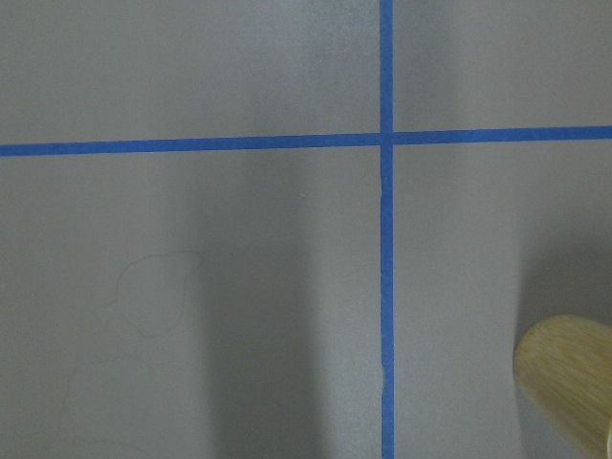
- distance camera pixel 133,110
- Its depth is about 14.5 in.
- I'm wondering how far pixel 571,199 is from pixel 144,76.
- That's roughly 13.9 in.
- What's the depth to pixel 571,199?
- Pixel 571,199 sits about 13.2 in away.
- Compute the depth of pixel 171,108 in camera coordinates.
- 14.4 in.
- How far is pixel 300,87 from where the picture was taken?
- The camera is 14.0 in from pixel 300,87.
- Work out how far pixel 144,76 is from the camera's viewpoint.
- Depth: 14.5 in.
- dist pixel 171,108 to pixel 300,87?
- Around 4.3 in.
